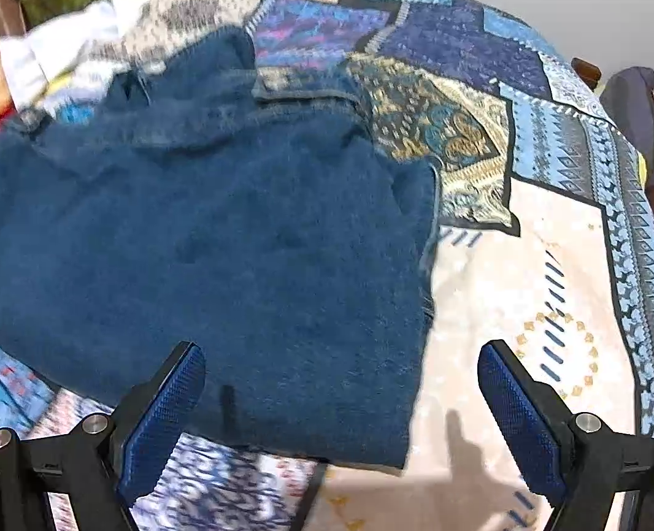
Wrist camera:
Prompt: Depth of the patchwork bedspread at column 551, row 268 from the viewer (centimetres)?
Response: about 21.5 centimetres

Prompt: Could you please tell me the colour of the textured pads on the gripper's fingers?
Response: The textured pads are blue.

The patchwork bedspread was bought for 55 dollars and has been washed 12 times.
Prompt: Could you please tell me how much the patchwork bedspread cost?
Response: 55 dollars

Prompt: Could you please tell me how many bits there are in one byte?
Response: Eight bits

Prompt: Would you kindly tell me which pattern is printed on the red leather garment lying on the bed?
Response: It's actually plain blue denim.

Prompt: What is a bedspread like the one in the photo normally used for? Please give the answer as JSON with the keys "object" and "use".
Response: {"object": "bedspread", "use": "covering a bed"}

